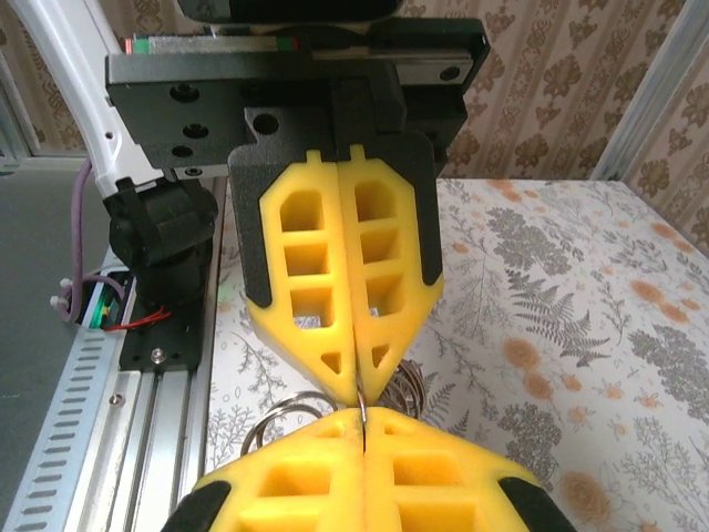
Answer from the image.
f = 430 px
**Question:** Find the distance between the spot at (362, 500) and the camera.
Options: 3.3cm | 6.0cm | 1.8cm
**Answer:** 6.0cm

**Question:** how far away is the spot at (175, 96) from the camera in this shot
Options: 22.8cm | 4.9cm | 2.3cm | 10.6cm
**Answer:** 10.6cm

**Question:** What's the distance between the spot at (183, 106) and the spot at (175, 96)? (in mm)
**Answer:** 3mm.

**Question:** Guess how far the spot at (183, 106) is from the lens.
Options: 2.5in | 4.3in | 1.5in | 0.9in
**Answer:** 4.3in

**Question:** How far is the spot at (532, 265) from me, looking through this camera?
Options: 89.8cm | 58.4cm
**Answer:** 58.4cm

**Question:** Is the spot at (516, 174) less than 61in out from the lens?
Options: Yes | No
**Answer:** Yes

